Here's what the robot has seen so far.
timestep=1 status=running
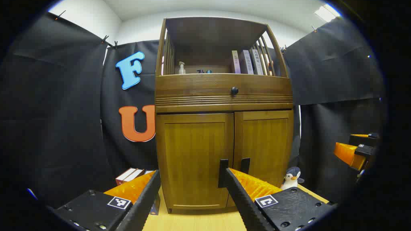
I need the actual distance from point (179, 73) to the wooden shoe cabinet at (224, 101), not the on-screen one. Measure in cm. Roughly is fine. about 47 centimeters
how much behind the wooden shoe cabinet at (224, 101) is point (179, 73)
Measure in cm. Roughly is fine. about 32 centimeters
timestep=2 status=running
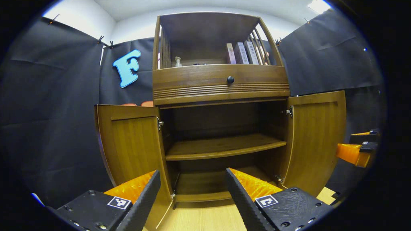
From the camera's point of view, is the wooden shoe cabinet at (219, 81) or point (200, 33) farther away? point (200, 33)
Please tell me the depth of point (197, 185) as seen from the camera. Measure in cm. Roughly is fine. about 64 centimeters
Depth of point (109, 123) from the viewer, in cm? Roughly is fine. about 20 centimeters
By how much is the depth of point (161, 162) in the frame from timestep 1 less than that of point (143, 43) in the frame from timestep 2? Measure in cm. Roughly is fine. 45 centimeters
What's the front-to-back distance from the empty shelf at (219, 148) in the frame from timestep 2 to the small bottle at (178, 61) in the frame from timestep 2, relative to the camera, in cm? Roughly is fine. about 20 centimeters
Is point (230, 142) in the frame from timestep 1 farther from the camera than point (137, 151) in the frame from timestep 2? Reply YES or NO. YES
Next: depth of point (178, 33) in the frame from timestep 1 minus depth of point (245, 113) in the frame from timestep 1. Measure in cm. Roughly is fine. about 15 centimeters
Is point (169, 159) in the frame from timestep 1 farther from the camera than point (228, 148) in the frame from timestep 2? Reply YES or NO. NO
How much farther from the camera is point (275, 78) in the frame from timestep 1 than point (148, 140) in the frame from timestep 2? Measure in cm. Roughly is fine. 12 centimeters
